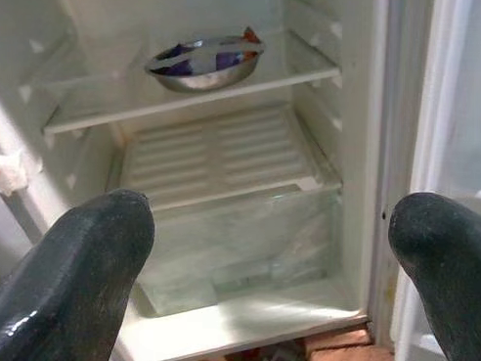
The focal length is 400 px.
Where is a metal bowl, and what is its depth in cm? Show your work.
Location: (204, 60)
Edges: (153, 76), (263, 51)
Apparent size = √((263 − 153)² + (76 − 51)²) = 113 px
Physical size ≈ 14.2 cm
Depth = focal length × physical size ÷ apparent size = 400 × 14.2 ÷ 113 = 50.3 cm
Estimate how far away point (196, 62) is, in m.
0.511
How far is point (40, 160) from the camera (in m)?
0.465
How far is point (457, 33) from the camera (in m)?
0.265
